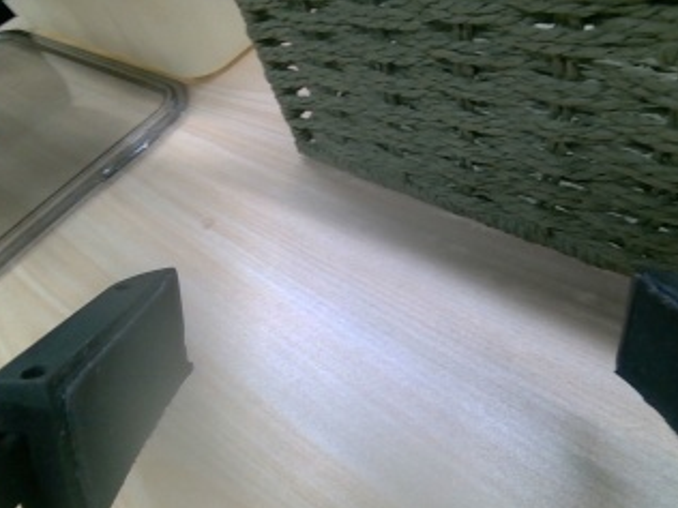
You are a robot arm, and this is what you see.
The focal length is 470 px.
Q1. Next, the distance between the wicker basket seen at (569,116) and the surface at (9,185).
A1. I get 288 millimetres.

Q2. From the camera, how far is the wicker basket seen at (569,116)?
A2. I'd say 114 millimetres.

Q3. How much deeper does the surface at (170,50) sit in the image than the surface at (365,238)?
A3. 93 millimetres, approximately.

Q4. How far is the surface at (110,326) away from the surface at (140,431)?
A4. roughly 19 millimetres

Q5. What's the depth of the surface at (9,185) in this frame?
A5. Roughly 268 millimetres from the viewpoint.

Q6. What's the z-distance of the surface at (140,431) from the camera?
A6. The surface at (140,431) sits about 78 millimetres away.

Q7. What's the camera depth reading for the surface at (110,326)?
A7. It's roughly 73 millimetres from the lens.

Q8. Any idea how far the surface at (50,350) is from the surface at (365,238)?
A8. That's roughly 124 millimetres.

